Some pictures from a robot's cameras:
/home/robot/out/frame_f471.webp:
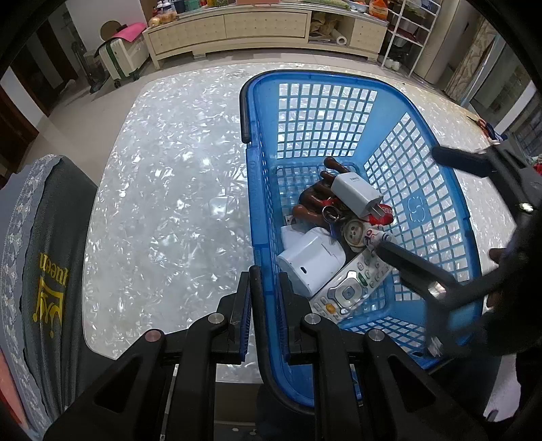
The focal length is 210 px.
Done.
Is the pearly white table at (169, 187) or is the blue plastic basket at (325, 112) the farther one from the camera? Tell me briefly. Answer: I think the pearly white table.
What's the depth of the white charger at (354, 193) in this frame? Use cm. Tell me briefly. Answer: 18.7 cm, roughly.
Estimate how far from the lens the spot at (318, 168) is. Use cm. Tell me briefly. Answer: Its depth is about 27.3 cm.
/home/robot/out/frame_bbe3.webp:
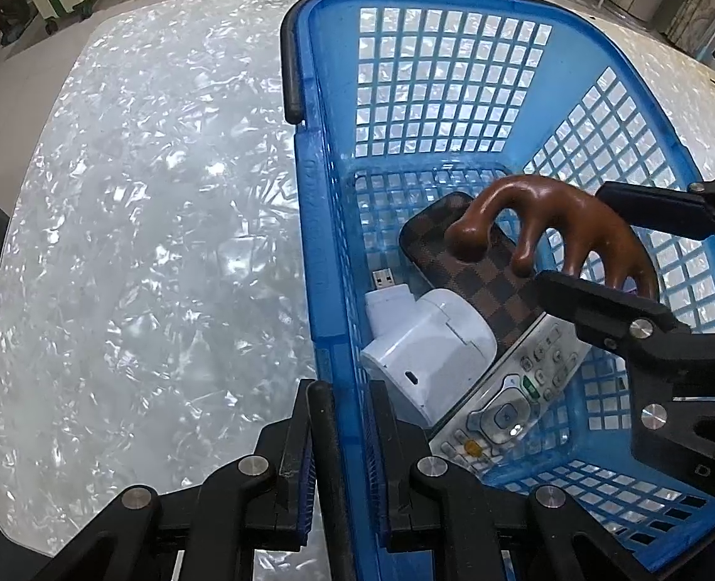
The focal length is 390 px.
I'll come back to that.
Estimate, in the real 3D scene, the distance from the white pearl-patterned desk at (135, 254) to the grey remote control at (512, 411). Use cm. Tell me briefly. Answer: About 25.7 cm, straight-line.
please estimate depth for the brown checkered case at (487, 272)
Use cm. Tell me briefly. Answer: It's 21.8 cm away.
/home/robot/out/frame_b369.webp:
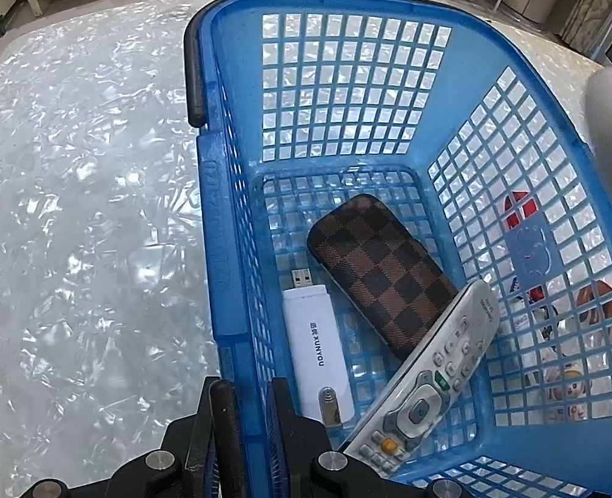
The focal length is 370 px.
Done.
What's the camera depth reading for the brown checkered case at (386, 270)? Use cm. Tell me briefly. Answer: 22.0 cm from the camera.
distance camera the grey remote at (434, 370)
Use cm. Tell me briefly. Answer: About 18.5 cm from the camera.
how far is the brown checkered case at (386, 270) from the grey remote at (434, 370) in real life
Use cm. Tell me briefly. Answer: Somewhere around 6.6 cm.
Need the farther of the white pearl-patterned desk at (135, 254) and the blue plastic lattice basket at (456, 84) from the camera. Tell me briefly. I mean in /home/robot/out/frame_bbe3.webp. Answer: The white pearl-patterned desk, it's more distant.
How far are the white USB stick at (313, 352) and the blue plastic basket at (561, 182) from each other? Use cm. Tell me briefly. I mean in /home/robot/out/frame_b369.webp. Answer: I'd say 16.6 cm.
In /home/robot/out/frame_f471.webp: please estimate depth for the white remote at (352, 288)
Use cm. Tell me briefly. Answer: Its depth is about 19.5 cm.
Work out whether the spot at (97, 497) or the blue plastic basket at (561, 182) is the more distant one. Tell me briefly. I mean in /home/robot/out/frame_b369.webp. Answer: Probably the blue plastic basket at (561, 182).
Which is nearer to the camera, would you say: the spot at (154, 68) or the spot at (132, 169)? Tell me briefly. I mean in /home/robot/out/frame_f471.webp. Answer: the spot at (132, 169)
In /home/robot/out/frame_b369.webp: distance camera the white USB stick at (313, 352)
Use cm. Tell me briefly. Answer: The camera is 20.0 cm from the white USB stick at (313, 352).
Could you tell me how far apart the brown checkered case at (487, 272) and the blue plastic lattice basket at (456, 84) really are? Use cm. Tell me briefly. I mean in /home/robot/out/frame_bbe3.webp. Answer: That's roughly 11.5 cm.
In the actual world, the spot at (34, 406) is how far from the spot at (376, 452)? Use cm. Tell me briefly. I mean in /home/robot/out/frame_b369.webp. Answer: roughly 21.2 cm
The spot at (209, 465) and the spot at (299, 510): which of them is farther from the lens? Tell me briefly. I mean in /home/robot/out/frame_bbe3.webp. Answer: My answer is the spot at (209, 465).
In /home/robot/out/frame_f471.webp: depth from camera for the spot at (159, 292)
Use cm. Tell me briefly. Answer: Close to 22.3 cm.
